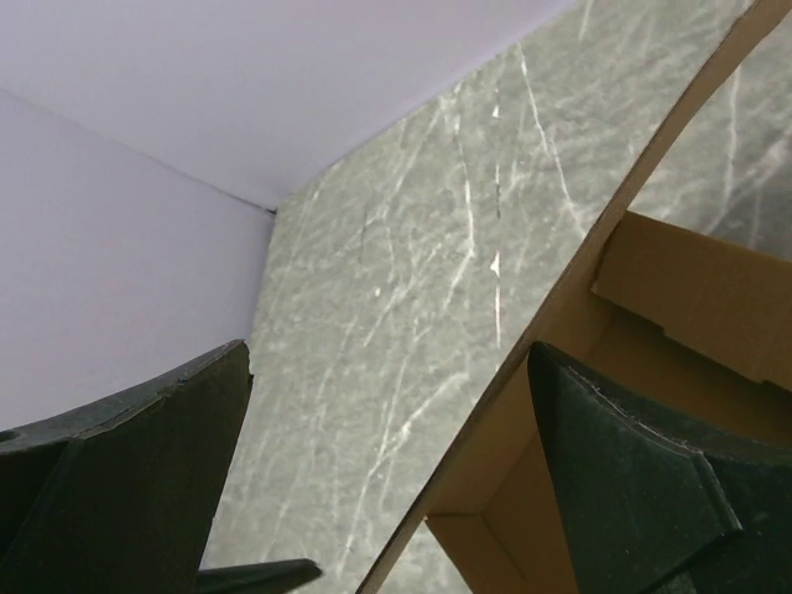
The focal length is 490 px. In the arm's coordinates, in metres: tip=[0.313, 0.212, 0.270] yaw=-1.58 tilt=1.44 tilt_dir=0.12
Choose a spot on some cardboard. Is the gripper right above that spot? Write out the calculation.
Cardboard: at (681, 314)
Spot straight below the gripper: (698, 462)
Error right in the picture ≈ 0.030 m (measured in the arm's xy plane; from this camera angle, the point appears left of the landing spot)
Error up in the picture ≈ 0.072 m
Picture right, in the arm's axes = (cos(yaw), sin(yaw)) = (cos(-1.58), sin(-1.58)) = (-0.009, -1.000)
Picture up, in the arm's axes = (-sin(yaw), cos(yaw)) = (1.000, -0.009)
Move = error right * picture right + error up * picture up = 0.030 * (-0.009, -1.000) + 0.072 * (1.000, -0.009) = (0.072, -0.031) m
Goal = tip + move = (0.313, 0.212) + (0.072, -0.031) = (0.385, 0.181) m
Distance to move = sqrt(0.072^2 + (-0.031)^2) = 0.078 m
Lined up (within 0.02 m)? 0.078 >= 0.02, so no
